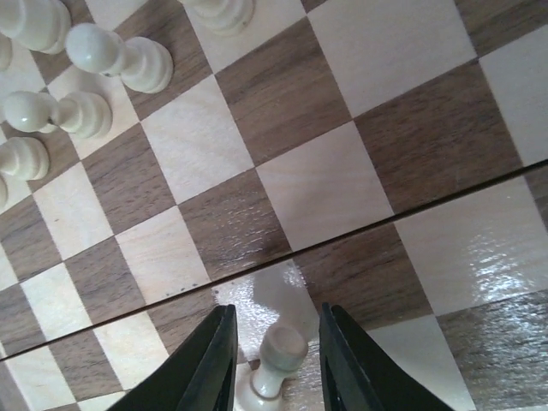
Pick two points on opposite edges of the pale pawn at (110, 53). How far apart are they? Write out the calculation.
Physical span ≈ 2.8 cm
Edges: (66, 39), (171, 74)
Span in the image = √((171 - 66)² + (74 - 39)²) = 111 px
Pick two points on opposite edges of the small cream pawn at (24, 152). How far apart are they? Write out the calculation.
Physical span ≈ 1.6 cm
Edges: (24, 137), (24, 180)
Span in the image = 180 - 137 = 43 px
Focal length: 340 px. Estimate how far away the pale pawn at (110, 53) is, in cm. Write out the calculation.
Distance = focal length · physical span / span in the image = 340 · 2.8 / 111 = 8.6 cm
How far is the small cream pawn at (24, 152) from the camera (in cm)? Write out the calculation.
Distance = focal length · physical span / span in the image = 340 · 1.6 / 43 = 12.7 cm
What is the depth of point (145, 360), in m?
0.128
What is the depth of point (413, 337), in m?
0.092
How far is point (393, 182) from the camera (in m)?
0.087
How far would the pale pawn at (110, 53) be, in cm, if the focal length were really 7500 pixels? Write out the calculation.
Distance = focal length · physical span / span in the image = 7500 · 2.8 / 111 = 189.2 cm
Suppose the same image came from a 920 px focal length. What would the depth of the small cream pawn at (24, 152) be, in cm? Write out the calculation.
Distance = focal length · physical span / span in the image = 920 · 1.6 / 43 = 34.2 cm
